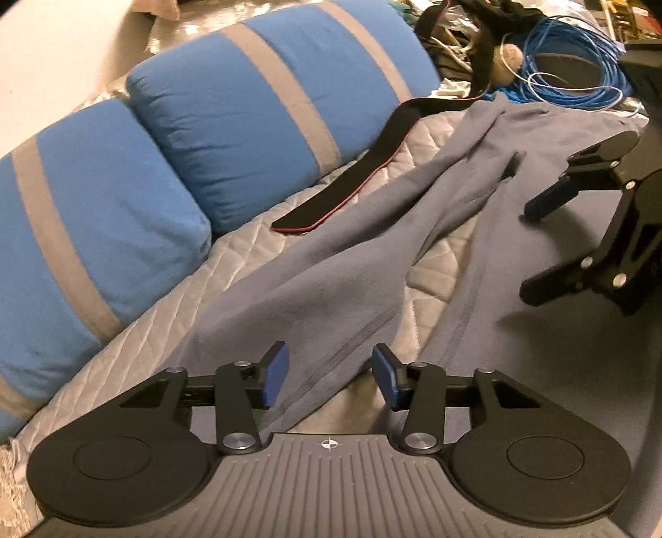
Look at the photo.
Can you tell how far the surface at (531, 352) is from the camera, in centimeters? It's roughly 13.5 cm from the lens.
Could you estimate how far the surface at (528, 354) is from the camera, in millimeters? Around 135 mm.
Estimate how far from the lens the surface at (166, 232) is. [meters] The surface at (166, 232) sits about 0.346 m away.
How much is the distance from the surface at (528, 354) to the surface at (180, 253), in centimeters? Around 37.8 cm.
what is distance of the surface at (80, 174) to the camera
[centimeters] Estimated at 28.5 cm.
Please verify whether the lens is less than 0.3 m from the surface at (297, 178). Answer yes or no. No
